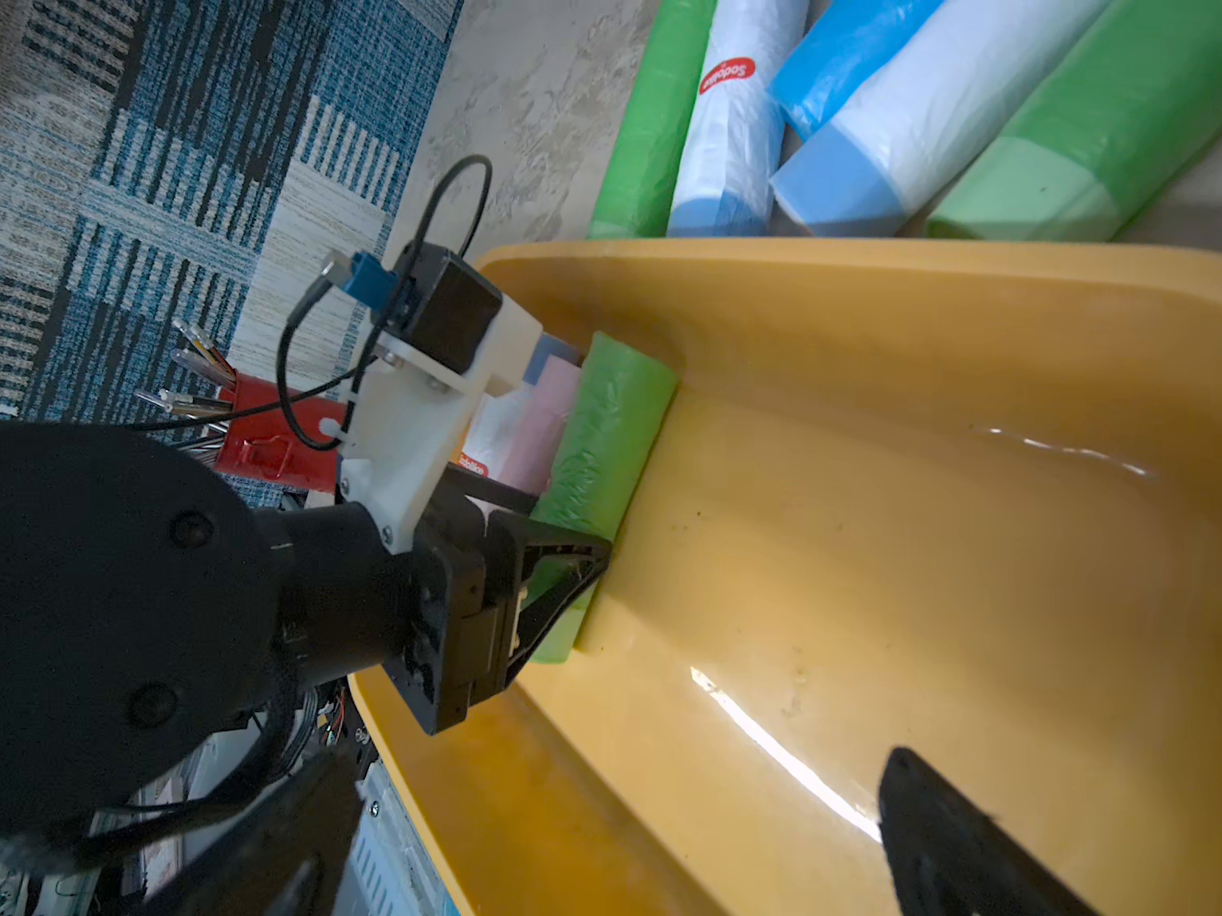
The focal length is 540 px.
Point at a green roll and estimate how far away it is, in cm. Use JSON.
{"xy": [1171, 64], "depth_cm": 14.0}
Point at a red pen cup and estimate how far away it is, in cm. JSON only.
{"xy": [262, 453], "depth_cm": 49.7}
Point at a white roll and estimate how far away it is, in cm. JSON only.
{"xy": [921, 117], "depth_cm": 18.3}
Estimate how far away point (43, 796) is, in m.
0.078
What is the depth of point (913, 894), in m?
0.086
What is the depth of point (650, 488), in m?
0.277
